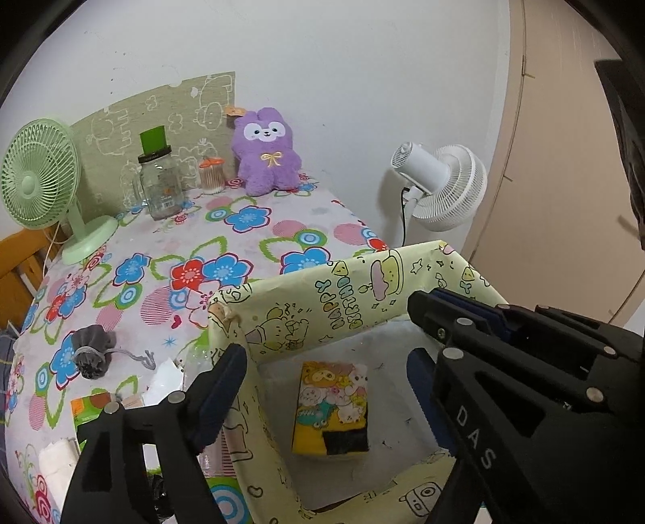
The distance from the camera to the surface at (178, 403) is 64 millimetres.
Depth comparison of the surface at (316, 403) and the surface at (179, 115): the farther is the surface at (179, 115).
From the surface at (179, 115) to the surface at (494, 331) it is 647 millimetres.
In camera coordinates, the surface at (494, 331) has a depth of 93 millimetres.
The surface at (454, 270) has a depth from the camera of 188 millimetres.
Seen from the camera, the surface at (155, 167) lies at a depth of 346 millimetres.
